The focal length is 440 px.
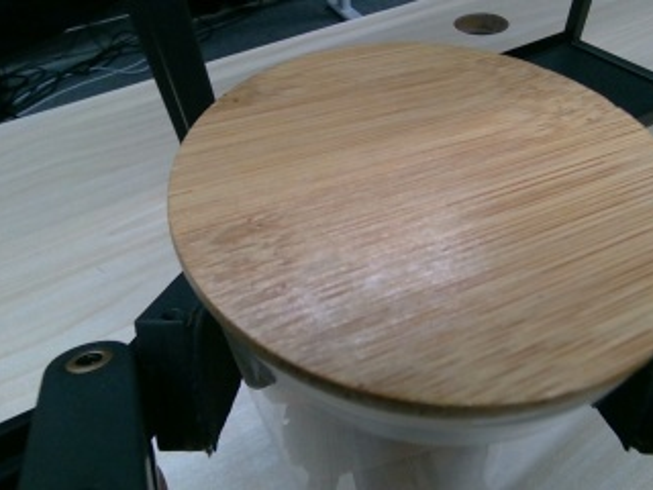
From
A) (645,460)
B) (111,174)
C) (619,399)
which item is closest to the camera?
(619,399)

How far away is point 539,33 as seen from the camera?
1.221 feet

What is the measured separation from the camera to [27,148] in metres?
0.338

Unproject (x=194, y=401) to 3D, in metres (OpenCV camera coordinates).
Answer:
(-0.021, 0.025, 0.072)

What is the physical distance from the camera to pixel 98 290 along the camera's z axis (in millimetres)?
236

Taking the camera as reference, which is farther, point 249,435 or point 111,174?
point 111,174

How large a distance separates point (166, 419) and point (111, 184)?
25.9 cm

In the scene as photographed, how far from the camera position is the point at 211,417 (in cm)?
7.5

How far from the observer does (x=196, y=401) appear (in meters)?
0.072

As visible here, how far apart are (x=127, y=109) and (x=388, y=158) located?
352mm

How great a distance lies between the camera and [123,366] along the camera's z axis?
6.6cm

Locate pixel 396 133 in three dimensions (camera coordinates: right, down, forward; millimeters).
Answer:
(11, -18, 70)

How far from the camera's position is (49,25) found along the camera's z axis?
72.27 inches

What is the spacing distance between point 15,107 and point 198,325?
2.052 meters

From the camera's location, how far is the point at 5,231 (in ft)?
0.907

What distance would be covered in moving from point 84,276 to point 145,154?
0.351 ft

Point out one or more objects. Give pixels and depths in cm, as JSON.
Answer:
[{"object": "round bamboo lid", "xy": [439, 219], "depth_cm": 5.8}]

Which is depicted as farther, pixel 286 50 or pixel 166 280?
pixel 286 50
